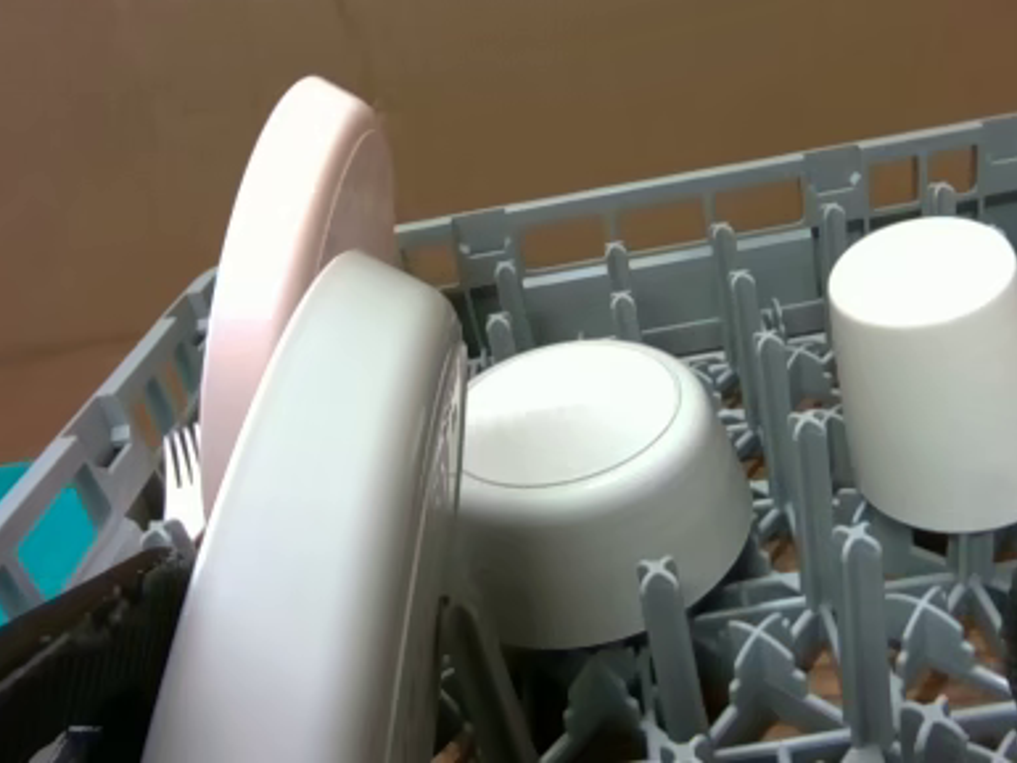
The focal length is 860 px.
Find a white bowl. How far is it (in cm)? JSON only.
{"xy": [606, 487], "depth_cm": 25.2}
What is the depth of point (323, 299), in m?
0.13
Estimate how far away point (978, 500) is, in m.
0.27
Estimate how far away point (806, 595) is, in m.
0.29
